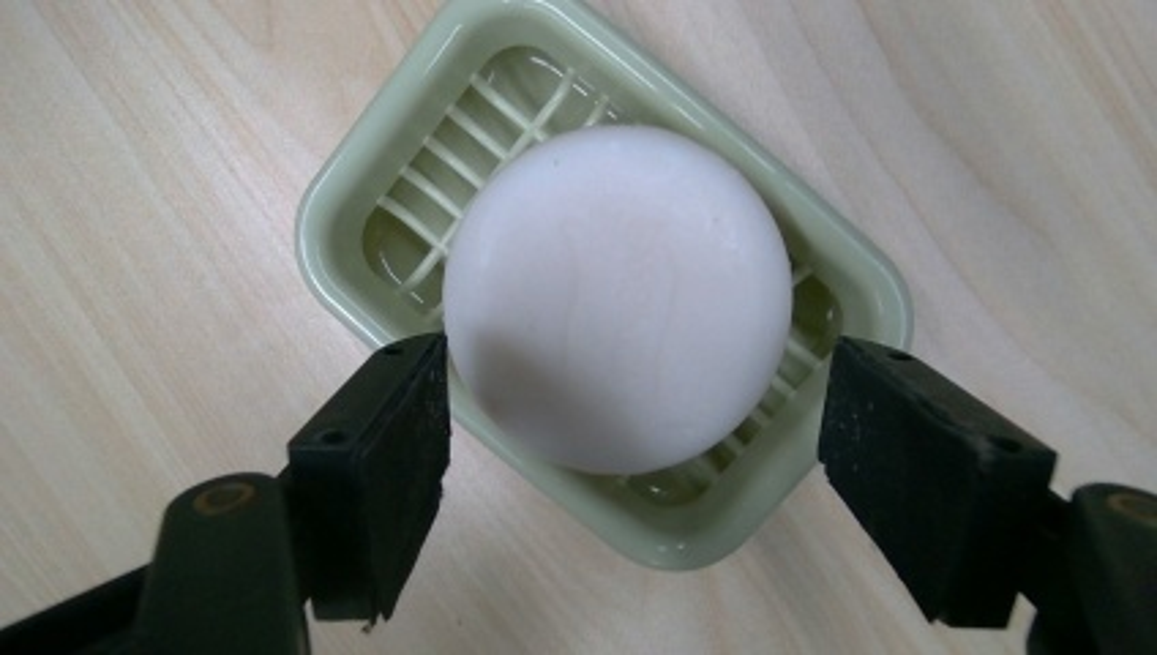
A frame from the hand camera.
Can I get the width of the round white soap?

A gripper closing on the round white soap needs an opening of about 0.06 meters.

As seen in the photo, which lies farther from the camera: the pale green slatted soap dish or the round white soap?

Of the pale green slatted soap dish and the round white soap, the one farther from the camera is the pale green slatted soap dish.

